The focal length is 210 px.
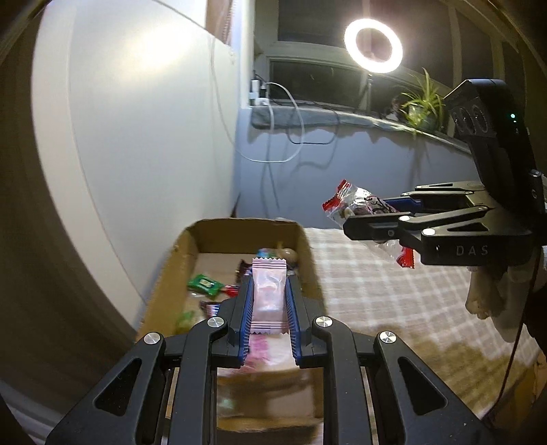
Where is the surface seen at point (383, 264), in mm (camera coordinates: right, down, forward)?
(195, 63, 318)

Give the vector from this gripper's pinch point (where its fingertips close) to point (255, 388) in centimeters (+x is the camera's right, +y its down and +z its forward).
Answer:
(-1.4, 12.2, 3.0)

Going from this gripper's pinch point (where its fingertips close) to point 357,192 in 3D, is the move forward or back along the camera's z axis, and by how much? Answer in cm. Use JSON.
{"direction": "forward", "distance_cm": 3.3}

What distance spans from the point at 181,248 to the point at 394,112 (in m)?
1.511

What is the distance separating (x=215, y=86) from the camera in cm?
38.3

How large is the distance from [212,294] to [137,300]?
0.098 metres

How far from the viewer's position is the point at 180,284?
0.247 m

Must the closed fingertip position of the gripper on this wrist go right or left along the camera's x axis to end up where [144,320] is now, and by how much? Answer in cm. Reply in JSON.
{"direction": "left", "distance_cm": 11.9}

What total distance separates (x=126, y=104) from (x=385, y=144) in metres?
0.782

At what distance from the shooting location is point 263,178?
774 millimetres

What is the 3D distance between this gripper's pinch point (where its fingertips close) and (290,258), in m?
0.166

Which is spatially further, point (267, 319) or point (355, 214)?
point (355, 214)

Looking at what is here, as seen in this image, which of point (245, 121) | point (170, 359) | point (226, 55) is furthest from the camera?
point (245, 121)

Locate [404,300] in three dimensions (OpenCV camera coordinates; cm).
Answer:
(20.2, 10.9, 25.3)

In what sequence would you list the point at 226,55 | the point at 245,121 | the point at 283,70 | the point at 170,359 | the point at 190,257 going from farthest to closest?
the point at 283,70 → the point at 245,121 → the point at 226,55 → the point at 190,257 → the point at 170,359

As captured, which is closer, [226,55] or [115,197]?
[115,197]

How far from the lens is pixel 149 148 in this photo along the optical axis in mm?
206

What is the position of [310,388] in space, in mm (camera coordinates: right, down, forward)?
(41, 161, 162)

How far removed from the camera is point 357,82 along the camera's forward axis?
111.9 cm

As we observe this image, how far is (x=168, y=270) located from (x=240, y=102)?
61.1 centimetres

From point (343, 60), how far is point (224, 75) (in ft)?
3.647

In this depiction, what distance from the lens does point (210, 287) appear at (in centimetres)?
26.2

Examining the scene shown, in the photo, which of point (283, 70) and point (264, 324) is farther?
point (283, 70)

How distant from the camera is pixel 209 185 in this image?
44.7 cm

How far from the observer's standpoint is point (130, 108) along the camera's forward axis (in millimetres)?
154

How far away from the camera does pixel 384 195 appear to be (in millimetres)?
763

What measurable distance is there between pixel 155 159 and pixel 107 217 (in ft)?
0.347
